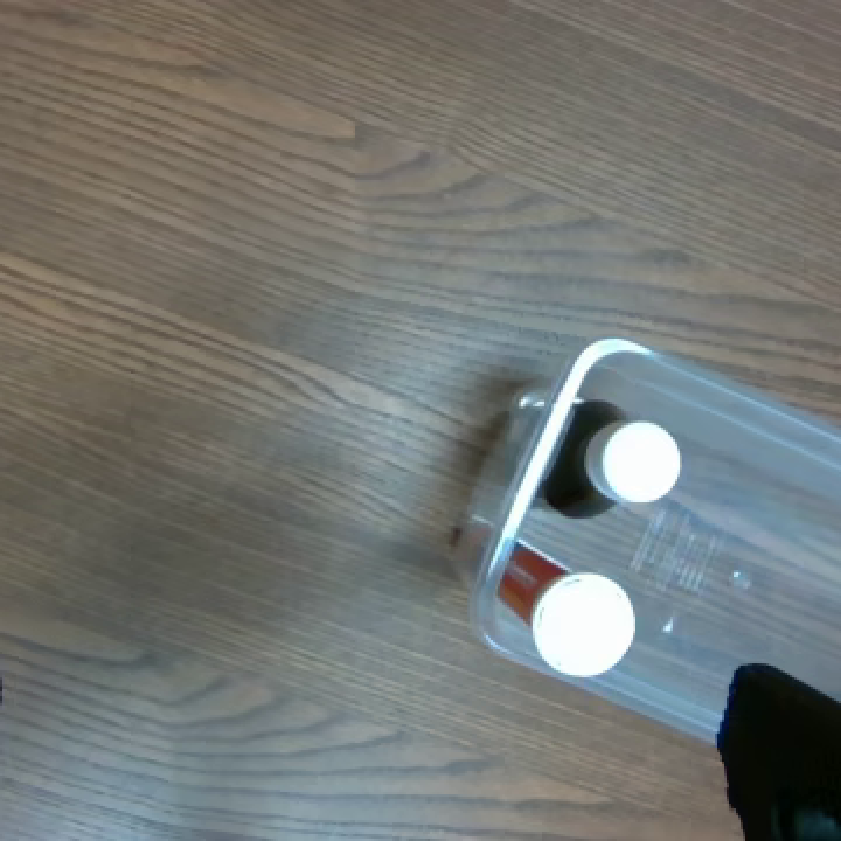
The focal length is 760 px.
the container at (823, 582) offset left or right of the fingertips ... right 25.0 cm
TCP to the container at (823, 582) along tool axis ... 25.5 cm
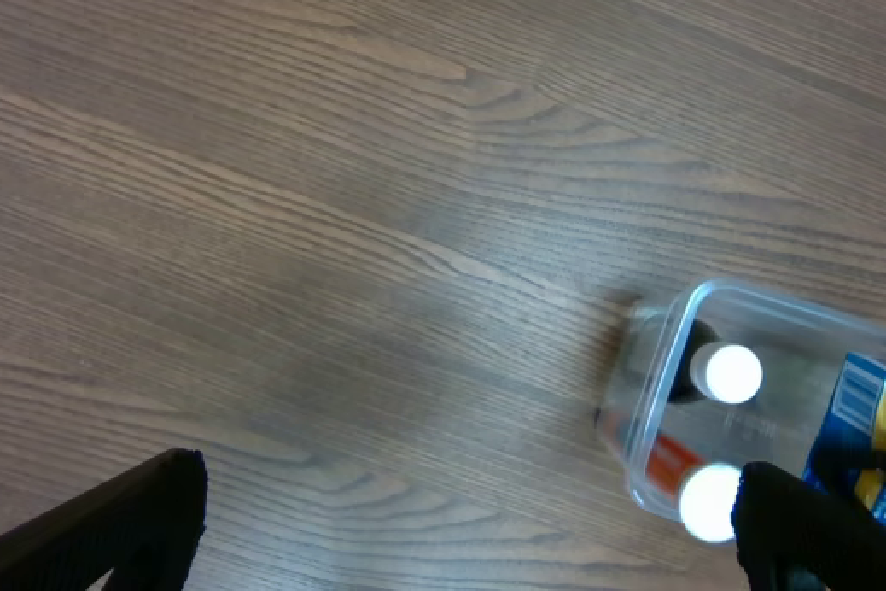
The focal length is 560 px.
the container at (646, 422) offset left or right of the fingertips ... right 9.5 cm
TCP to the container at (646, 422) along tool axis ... 16.1 cm
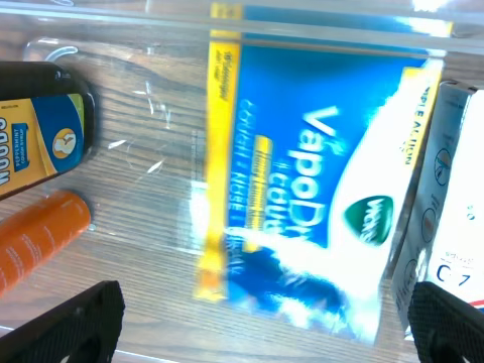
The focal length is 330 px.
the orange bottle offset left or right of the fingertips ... left 10.7 cm
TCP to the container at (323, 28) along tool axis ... 8.5 cm
